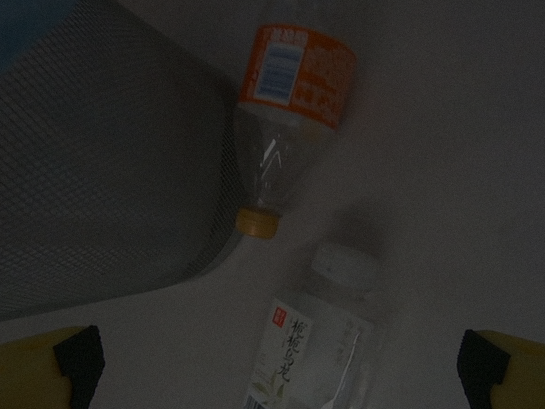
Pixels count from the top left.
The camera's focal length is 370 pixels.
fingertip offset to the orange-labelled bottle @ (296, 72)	Right by 0.9 cm, then up by 5.1 cm, then forward by 16.2 cm
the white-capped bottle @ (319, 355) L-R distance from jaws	Right by 2.9 cm
